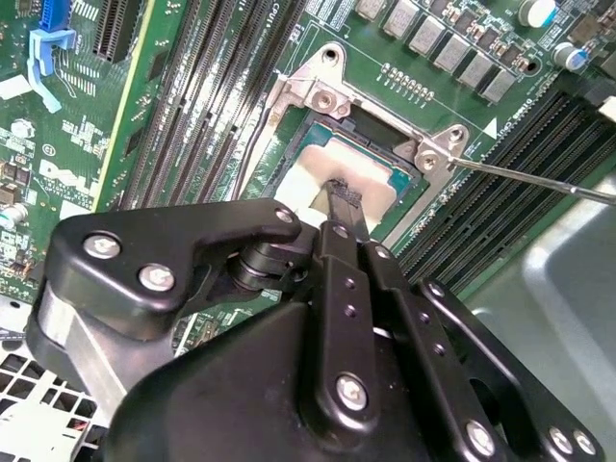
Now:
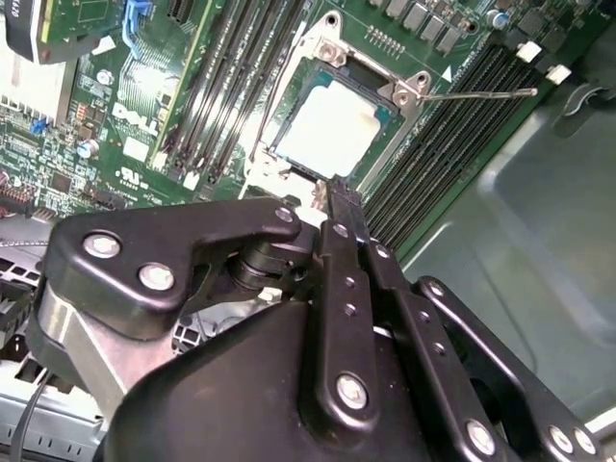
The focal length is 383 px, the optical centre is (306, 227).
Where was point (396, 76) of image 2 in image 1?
[419, 132]
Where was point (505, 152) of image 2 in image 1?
[564, 226]
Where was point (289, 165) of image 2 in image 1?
hidden
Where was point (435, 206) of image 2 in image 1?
[464, 286]
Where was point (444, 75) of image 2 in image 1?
[486, 130]
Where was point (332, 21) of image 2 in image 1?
[331, 57]
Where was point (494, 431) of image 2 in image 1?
on the gripper
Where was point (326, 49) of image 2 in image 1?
[323, 97]
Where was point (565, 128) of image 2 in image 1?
out of view
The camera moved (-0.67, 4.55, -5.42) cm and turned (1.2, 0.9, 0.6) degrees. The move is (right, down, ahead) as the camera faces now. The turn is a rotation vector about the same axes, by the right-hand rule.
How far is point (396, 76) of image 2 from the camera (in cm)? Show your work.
Same point in image 1: (419, 132)
Lens distortion: small
Corrected for the turn = (419, 132) rotated by (-1.2, -0.9, -0.6) degrees = (411, 140)
Shift in y = 140 − 76 = 64 px
Pixels from centre = 140 − 227 = -87 px
Depth = (focal length × move down − pixels from centre × move ahead) / shift = (383 × 4.55 − (-87) × (-5.42)) / 64 = (1742.65 − 471.54) / 64 = 1271.11 / 64 = 19.9 cm
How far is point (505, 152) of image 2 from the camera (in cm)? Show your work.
Same point in image 1: (564, 226)
Lens distortion: small
Corrected for the turn = (564, 226) rotated by (-1.2, -0.9, -0.6) degrees = (555, 231)
Shift in y = 231 − 152 = 79 px
Pixels from centre = 231 − 227 = 4 px
Depth = (focal length × move down − pixels from centre × move ahead) / shift = (383 × 4.55 − 4 × (-5.42)) / 79 = (1742.65 − (-21.68)) / 79 = 1764.33 / 79 = 22.3 cm
